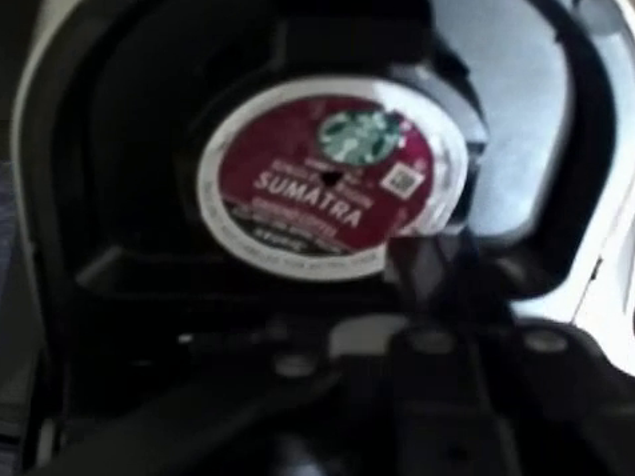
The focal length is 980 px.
<question>Report the depth value at the coffee pod @ [323, 175].</question>
<answer>Approximately 18.2 cm.</answer>
<question>How far does the camera sit from point [96, 16]?</question>
<answer>Approximately 15.5 cm.</answer>
<question>Work out whether point [499, 456] or point [251, 86] is the more distant one.</question>
<answer>Point [251, 86].</answer>
<question>Point [499, 456] from the coffee pod @ [323, 175], distance?</question>
<answer>Approximately 9.1 cm.</answer>
<question>Tell me which of point [68, 464] and point [422, 143] sits nearer to the lens.</question>
<answer>Point [68, 464].</answer>
<question>Point [138, 470] is how far from the camera?</question>
<answer>Approximately 10.0 cm.</answer>
<question>What depth does the camera see point [11, 364] at?</question>
<answer>Approximately 22.1 cm.</answer>
